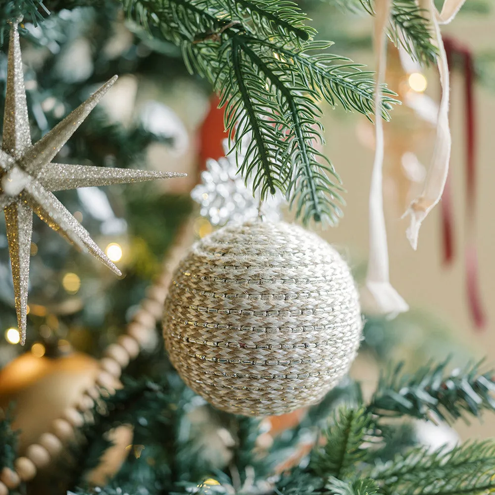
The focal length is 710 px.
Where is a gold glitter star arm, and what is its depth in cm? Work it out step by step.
Location: (94, 176)
Edge pixels: (38, 178), (185, 175)
Apparent size = √((185 − 38)² + (178 − 175)²) = 147 px
Actual size ≈ 5.6 cm
Distance from the camera = focal length × actual size ÷ apparent size = 710 × 5.6 ÷ 147 = 27.0 cm
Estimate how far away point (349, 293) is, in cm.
28.2
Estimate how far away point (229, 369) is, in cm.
26.9
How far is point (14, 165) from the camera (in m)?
0.264
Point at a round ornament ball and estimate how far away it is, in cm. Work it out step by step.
Location: (262, 318)
Edge pixels: (164, 336), (357, 300)
Apparent size = √((357 − 164)² + (336 − 300)²) = 196 px
Actual size ≈ 7.5 cm
Distance from the camera = focal length × actual size ÷ apparent size = 710 × 7.5 ÷ 196 = 27.2 cm
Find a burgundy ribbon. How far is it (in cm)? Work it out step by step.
Location: (470, 190)
Edge pixels: (459, 44), (476, 327)
Apparent size = √((476 − 459)² + (327 − 44)²) = 284 px
Actual size ≈ 17.4 cm
Distance from the camera = focal length × actual size ÷ apparent size = 710 × 17.4 ÷ 284 = 43.5 cm
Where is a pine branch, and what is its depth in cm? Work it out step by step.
Location: (343, 443)
Edge pixels: (322, 477), (364, 408)
Apparent size = √((364 − 322)² + (477 − 408)²) = 81 px
Actual size ≈ 3.5 cm
Distance from the camera = focal length × actual size ÷ apparent size = 710 × 3.5 ÷ 81 = 30.7 cm
